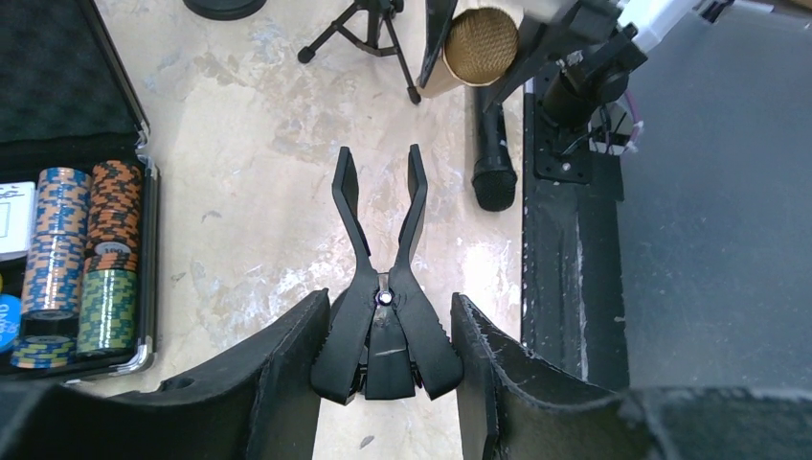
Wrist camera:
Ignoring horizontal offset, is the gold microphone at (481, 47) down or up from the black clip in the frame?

up

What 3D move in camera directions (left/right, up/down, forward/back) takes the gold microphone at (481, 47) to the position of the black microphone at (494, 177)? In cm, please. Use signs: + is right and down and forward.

[4.4, 5.9, 17.9]

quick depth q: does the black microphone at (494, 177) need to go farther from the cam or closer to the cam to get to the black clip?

closer

